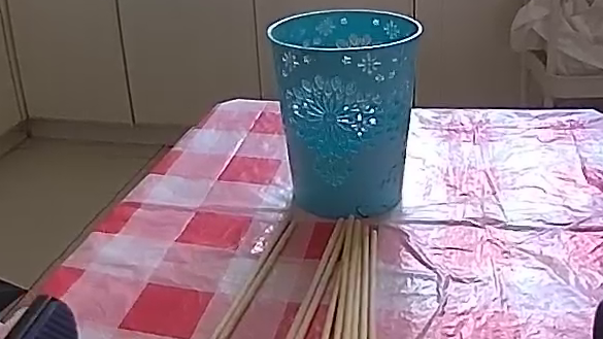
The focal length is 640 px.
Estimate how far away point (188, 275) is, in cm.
47.0
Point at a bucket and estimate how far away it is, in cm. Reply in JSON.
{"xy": [344, 69], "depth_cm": 48.6}
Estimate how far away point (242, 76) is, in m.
1.625
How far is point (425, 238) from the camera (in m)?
0.519
